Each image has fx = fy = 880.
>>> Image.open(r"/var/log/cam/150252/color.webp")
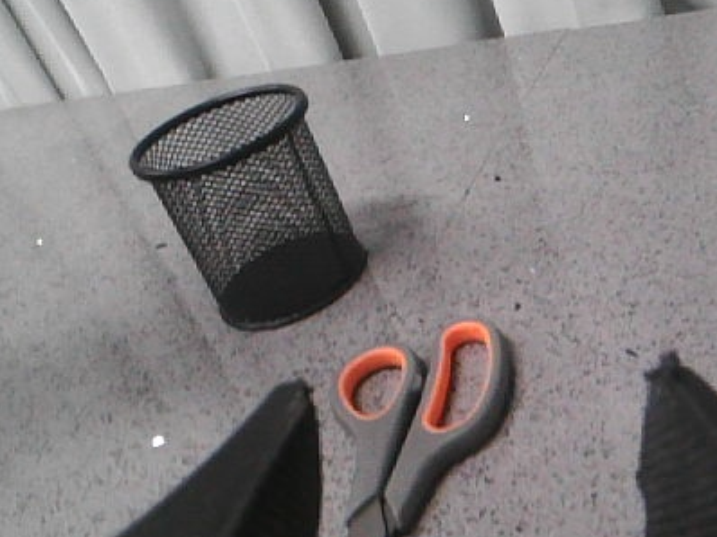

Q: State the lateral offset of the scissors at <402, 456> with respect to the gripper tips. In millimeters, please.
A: left by 28
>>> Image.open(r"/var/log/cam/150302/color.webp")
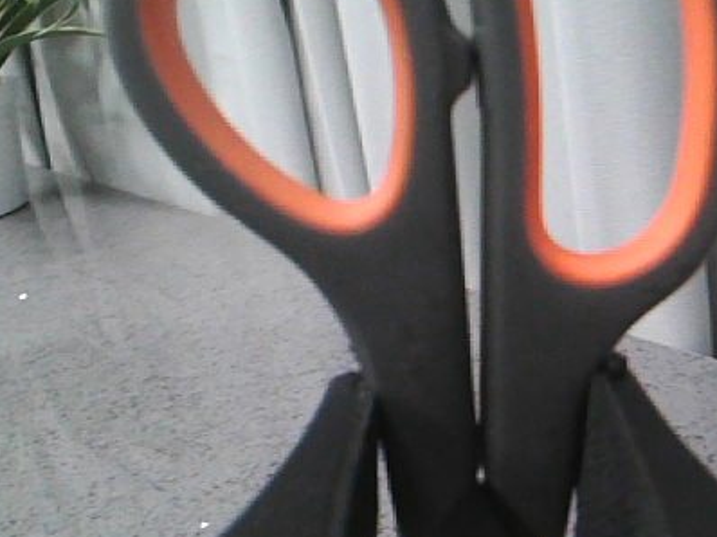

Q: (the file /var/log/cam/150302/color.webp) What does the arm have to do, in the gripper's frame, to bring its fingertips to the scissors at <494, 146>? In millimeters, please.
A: right by 1, up by 42 and back by 4
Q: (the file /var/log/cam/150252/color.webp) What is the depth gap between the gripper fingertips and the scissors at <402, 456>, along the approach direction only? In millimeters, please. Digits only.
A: 179
